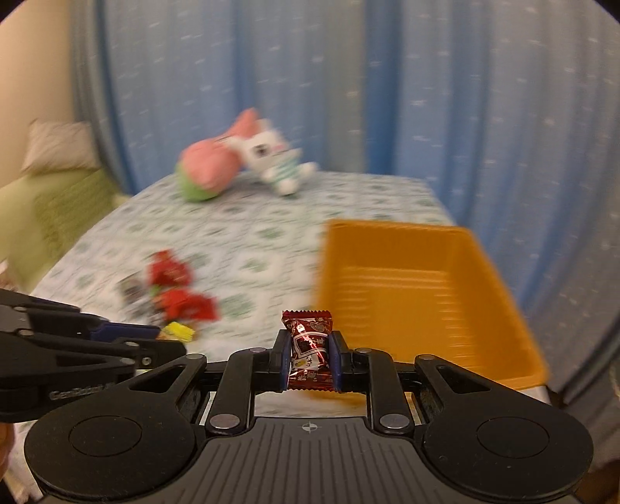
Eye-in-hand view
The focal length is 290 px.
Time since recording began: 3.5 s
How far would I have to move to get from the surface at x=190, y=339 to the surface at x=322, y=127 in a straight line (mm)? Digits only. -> 736
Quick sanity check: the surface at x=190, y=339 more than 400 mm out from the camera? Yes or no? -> no
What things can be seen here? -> Gripper, wrapped items, orange bin, plush toys, table, curtains, pillow
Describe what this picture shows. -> A black gripper holds a small dark red wrapped item over a table with a patterned cloth, an orange bin, more small wrapped items and plush toys, with blue curtains behind.
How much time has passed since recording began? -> 3.5 seconds have passed since recording began.
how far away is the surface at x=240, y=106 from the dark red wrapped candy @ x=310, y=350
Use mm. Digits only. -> 1007
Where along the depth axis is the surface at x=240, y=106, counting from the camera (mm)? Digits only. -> 890
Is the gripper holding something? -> Yes, it is.
